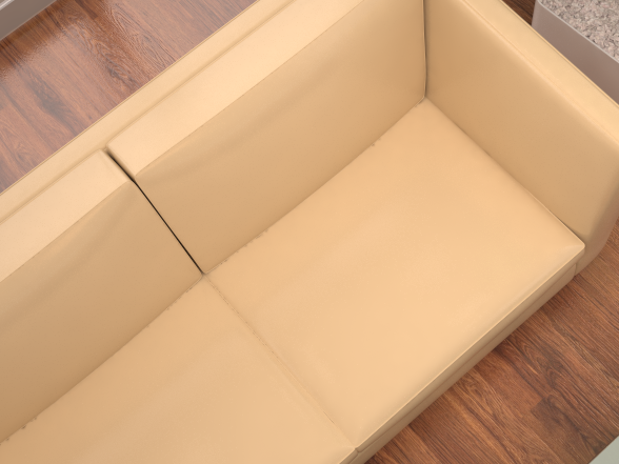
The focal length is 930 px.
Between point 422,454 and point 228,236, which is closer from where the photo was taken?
point 228,236

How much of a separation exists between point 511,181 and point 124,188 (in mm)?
967

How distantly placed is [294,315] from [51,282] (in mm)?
585

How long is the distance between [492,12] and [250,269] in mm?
850

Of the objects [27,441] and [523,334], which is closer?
[27,441]

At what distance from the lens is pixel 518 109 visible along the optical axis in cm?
216

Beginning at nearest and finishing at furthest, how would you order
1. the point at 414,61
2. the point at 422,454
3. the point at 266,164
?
the point at 266,164 < the point at 414,61 < the point at 422,454

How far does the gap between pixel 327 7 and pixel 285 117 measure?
0.84 feet

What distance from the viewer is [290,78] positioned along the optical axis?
2.08 metres

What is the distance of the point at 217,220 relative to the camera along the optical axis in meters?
2.23

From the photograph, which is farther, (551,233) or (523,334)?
(523,334)

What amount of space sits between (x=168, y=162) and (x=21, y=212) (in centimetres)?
32

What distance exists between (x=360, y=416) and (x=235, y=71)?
0.83 meters

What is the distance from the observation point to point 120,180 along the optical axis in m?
2.00

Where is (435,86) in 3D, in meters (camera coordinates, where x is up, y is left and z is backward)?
(0.37, -0.33, -2.43)

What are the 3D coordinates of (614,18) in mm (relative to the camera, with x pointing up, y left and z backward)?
(609, -869, -2641)

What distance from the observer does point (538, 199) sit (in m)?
2.33

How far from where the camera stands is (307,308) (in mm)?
2281

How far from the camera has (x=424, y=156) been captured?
2.41m

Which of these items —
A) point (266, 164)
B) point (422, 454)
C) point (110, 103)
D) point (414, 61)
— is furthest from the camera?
point (110, 103)

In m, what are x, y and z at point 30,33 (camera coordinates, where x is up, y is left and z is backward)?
(0.64, 0.91, -3.21)

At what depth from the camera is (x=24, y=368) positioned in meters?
2.10

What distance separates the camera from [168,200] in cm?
209
